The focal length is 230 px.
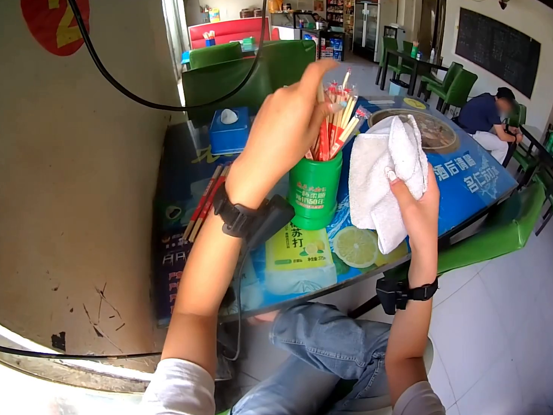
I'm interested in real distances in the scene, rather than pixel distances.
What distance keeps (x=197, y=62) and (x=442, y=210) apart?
1.706 meters

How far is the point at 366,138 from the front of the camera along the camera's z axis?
1.049 feet

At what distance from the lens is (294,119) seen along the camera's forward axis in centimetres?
20.4

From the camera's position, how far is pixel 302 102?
0.199 meters

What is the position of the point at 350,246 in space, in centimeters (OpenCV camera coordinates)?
(13.8, 7.2, 41.2)

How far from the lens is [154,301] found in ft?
1.105

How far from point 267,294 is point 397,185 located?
254 millimetres

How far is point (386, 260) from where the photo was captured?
386 mm

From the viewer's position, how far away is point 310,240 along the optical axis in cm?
42.2

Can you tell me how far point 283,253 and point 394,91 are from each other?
3.640 meters

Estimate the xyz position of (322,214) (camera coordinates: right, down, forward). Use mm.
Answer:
(84, 13, 418)

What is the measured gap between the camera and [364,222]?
12.74 inches

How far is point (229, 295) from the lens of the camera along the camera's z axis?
35.2 cm

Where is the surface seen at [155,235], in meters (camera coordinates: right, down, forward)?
(-0.249, 0.060, 0.432)

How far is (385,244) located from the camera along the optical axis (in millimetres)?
299
